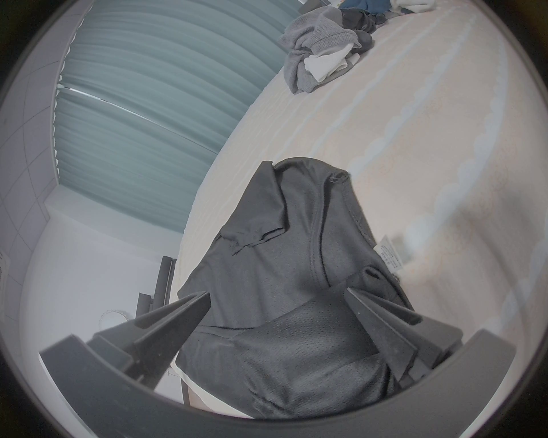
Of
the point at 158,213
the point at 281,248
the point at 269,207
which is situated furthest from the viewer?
the point at 158,213

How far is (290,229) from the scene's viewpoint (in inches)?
6.30

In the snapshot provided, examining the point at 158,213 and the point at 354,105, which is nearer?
the point at 354,105

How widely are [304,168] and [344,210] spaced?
0.078 meters

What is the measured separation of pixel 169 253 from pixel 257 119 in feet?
7.718

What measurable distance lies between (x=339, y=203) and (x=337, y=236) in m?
0.029

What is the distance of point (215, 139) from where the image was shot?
4.444 feet

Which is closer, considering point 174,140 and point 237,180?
point 237,180

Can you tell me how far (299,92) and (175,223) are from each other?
2445 mm

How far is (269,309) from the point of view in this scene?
0.139m

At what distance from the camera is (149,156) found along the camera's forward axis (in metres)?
1.275

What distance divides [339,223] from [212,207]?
490mm

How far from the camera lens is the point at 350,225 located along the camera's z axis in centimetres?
10.5

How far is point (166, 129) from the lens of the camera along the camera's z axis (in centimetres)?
114.1

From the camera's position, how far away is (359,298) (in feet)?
0.236

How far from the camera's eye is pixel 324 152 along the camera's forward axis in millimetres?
162

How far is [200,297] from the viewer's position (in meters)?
0.077

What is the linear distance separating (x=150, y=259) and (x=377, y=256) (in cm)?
262.8

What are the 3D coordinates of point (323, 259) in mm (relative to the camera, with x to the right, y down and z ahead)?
(41, 34, 118)

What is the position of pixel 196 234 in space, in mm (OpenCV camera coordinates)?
(-337, 68, 602)

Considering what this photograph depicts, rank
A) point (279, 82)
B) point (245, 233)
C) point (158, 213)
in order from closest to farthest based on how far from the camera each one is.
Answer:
point (245, 233) → point (279, 82) → point (158, 213)

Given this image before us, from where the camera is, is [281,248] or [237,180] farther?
[237,180]

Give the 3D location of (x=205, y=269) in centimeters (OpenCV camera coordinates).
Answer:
(-16.6, 12.2, 33.2)
